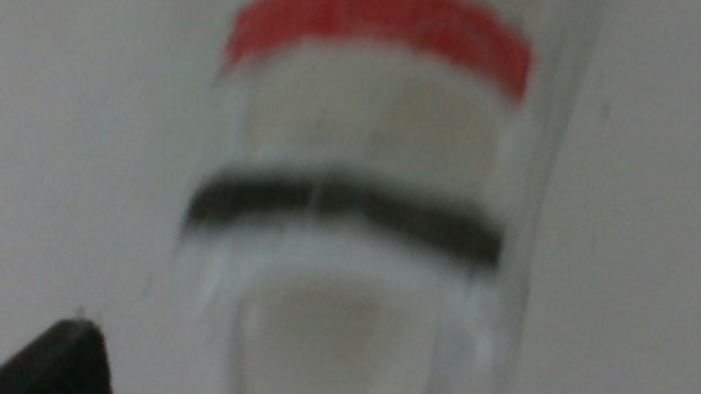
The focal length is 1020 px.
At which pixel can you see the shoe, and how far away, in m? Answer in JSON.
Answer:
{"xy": [374, 116], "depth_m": 0.125}

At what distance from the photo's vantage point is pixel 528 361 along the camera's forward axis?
173 mm

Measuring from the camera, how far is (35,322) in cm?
18.8

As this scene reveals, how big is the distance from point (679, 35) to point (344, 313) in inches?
2.82

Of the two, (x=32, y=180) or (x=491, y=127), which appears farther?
(x=32, y=180)

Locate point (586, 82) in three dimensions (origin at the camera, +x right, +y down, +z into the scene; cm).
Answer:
(3.8, -1.8, 16.3)

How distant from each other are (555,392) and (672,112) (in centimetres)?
5.0

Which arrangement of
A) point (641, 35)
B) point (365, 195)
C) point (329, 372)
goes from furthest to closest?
point (329, 372) → point (641, 35) → point (365, 195)

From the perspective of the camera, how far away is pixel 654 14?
6.26 inches

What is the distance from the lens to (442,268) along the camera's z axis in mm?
124

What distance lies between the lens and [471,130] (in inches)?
5.09

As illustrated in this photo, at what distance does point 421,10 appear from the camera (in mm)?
129

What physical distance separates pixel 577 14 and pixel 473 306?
5.8 centimetres

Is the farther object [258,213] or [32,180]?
[32,180]

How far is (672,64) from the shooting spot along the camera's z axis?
160mm

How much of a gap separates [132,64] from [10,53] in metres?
0.02

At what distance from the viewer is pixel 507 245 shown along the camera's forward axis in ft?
0.56

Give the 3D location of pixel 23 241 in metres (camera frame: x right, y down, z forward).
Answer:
(-0.059, 0.008, 0.186)
